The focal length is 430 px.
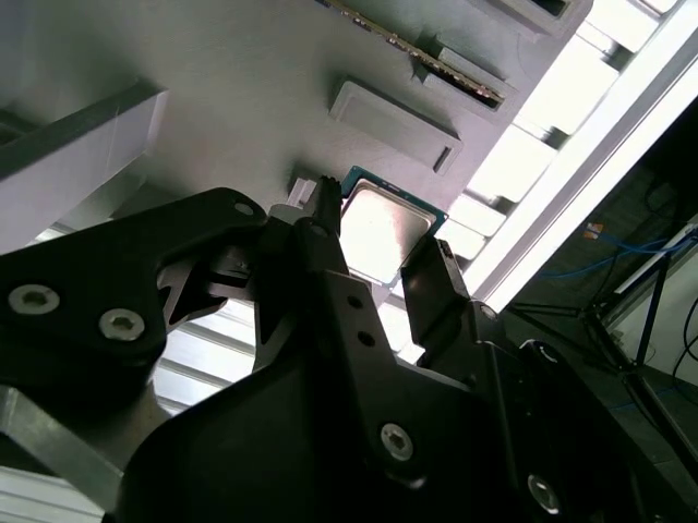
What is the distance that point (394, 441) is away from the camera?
63 mm

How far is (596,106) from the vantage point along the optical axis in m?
0.196

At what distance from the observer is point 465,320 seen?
11.9 cm

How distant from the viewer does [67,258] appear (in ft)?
0.237

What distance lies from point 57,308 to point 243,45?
0.150 m

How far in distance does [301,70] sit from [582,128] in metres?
0.133

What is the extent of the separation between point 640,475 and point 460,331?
48 mm

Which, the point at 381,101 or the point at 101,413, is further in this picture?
the point at 381,101

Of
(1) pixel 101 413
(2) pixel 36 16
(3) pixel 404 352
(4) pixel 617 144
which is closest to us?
(1) pixel 101 413

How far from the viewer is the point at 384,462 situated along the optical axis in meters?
0.059

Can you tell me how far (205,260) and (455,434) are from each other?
0.066m

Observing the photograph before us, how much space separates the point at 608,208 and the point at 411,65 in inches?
46.78

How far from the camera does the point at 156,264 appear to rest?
8.1 cm

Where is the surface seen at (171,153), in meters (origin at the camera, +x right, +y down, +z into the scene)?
(-0.084, -0.051, 0.204)

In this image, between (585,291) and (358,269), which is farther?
(585,291)

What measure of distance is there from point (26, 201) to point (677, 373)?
1.653 meters

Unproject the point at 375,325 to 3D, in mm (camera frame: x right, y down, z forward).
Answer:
(5, 13, 86)

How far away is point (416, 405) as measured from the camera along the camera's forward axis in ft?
0.234

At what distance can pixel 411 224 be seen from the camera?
0.149 meters

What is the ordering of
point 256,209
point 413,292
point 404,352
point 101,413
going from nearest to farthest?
point 101,413, point 256,209, point 413,292, point 404,352

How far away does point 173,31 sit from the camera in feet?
0.578

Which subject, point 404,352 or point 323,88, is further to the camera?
point 404,352

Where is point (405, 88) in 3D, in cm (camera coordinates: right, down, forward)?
(2.5, -7.4, 18.6)
